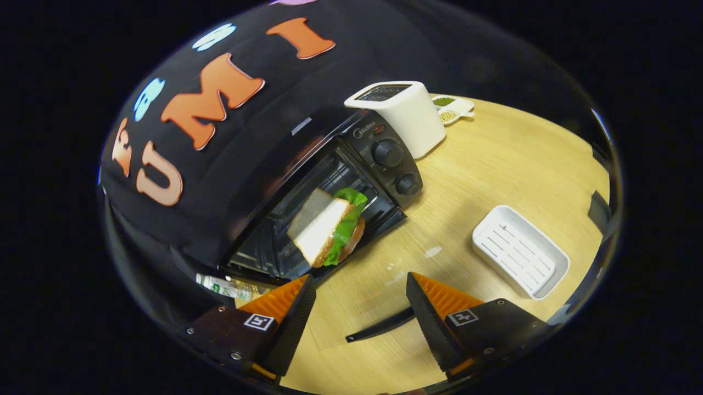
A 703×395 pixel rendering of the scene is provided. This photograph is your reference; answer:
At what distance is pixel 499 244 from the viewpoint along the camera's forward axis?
6.14 inches

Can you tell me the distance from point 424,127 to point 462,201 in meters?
0.167

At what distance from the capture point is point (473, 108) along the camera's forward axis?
360mm

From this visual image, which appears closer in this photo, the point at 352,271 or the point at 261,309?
the point at 261,309

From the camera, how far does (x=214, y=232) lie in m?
0.661

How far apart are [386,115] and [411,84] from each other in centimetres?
10.1

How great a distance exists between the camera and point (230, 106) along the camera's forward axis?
0.394 m

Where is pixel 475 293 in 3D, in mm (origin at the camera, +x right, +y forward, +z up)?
(152, 166, -131)

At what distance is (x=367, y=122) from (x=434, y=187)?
197mm

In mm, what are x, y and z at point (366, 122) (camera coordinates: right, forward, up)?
(10, 166, 96)

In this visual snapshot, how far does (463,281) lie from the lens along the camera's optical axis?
186 millimetres

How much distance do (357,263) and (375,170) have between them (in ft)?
0.613

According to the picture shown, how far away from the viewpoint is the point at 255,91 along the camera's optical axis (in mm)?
404

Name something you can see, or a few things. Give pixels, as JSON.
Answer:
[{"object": "toaster oven", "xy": [329, 186]}]

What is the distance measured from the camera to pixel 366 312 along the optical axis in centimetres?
23.1

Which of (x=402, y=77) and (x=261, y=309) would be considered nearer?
(x=261, y=309)

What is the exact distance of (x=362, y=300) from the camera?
24.7 centimetres

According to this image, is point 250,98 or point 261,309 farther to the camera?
point 250,98
